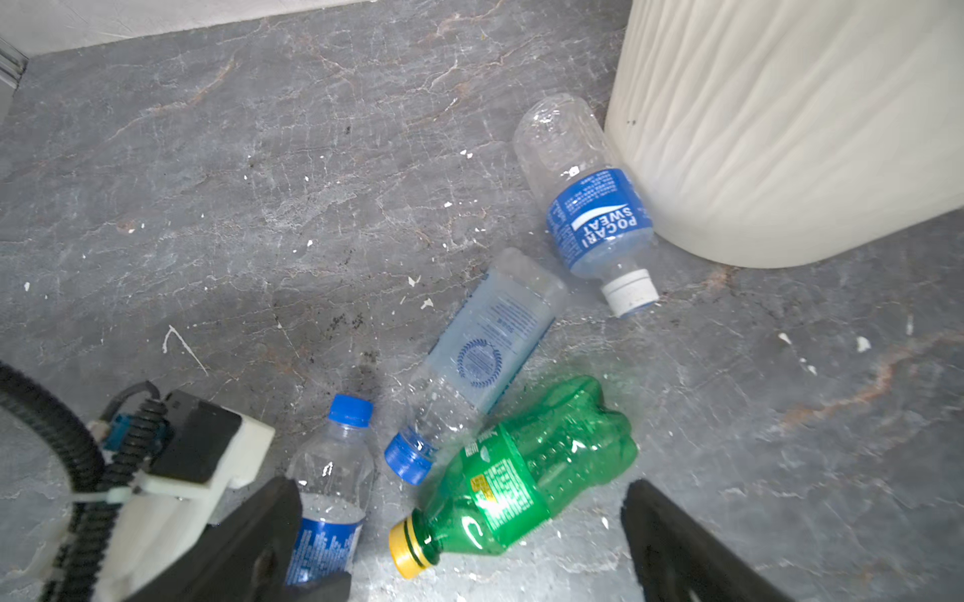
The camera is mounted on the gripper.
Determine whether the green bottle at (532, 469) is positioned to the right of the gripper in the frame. yes
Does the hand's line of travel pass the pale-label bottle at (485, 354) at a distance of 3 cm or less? no
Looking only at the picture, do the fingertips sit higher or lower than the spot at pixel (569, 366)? lower
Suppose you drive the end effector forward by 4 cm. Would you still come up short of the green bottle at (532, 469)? yes
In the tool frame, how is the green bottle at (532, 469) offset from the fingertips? right 4.3 cm, down 8.2 cm, forward 7.2 cm
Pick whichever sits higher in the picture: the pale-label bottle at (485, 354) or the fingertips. the pale-label bottle at (485, 354)
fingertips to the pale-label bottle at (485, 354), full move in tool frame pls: right 1.8 cm, down 3.8 cm, forward 11.7 cm
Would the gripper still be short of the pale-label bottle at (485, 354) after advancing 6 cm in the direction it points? yes
